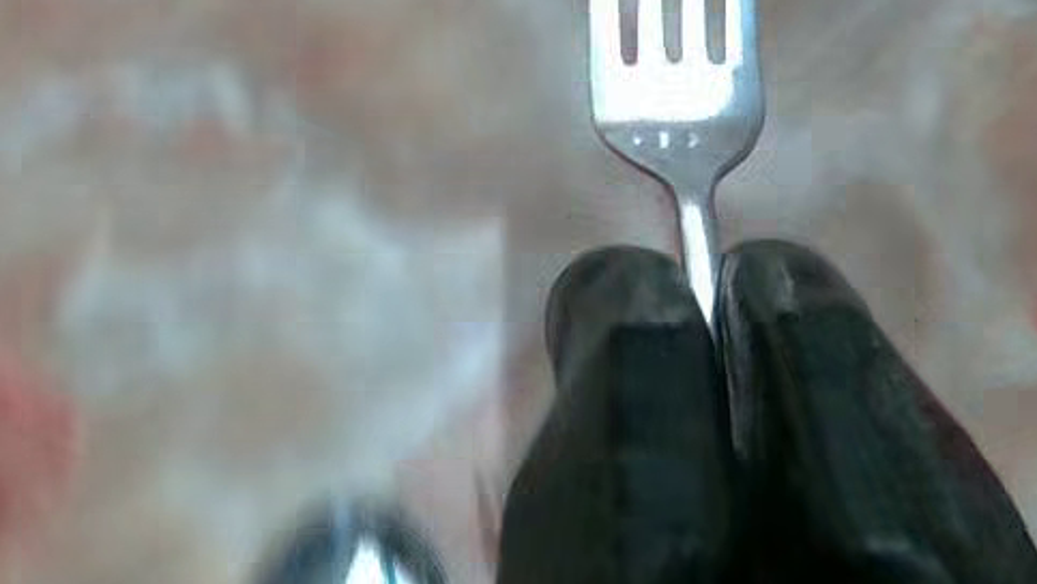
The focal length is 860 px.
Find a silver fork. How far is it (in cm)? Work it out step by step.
Location: (683, 117)
Edge pixels: (591, 70), (756, 57)
Span in pixels = sqrt((756 - 591)^2 + (70 - 57)^2) = 166 px
True span: about 2.5 cm
Distance from the camera = focal length * true span / span in pixels = 860 * 2.5 / 166 = 13.0 cm
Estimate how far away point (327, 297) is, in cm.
20.6
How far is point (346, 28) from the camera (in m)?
0.265
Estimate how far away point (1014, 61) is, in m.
0.316
